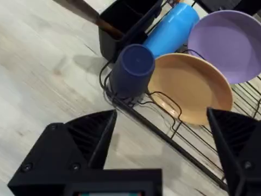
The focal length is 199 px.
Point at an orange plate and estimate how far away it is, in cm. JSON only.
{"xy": [192, 86], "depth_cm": 38.6}
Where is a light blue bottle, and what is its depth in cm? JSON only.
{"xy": [169, 27], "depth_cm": 41.5}
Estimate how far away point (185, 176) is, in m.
0.439
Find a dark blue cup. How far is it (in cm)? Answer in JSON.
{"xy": [132, 68], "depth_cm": 28.6}
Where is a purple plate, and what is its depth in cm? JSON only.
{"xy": [230, 37], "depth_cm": 42.8}
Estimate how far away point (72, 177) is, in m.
0.105
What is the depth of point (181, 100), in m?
0.421
